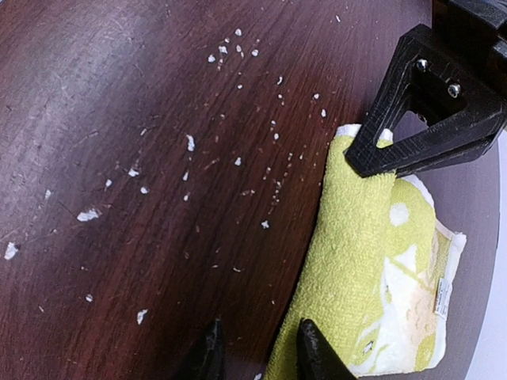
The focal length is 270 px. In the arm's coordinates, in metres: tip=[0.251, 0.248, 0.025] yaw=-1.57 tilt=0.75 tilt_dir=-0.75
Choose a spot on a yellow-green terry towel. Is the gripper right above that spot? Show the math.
Yellow-green terry towel: at (374, 289)
Where the gripper would land: (242, 320)
Gap right in the picture ≈ 0.059 m
Gap up in the picture ≈ 0.007 m
Picture right, in the arm's axes = (cos(yaw), sin(yaw)) = (cos(-1.57), sin(-1.57)) = (0.001, -1.000)
Picture up, in the arm's axes = (-sin(yaw), cos(yaw)) = (1.000, 0.001)
Move = gap right × picture right + gap up × picture up = 0.059 × (0.001, -1.000) + 0.007 × (1.000, 0.001) = (0.007, -0.059) m
New position = tip + move = (0.251, 0.248) + (0.007, -0.059) = (0.258, 0.189) m
Length of the move = √(0.007² + (-0.059)²) = 0.059 m
Lined up (within 0.02 m)? 0.059 ≥ 0.02, so no
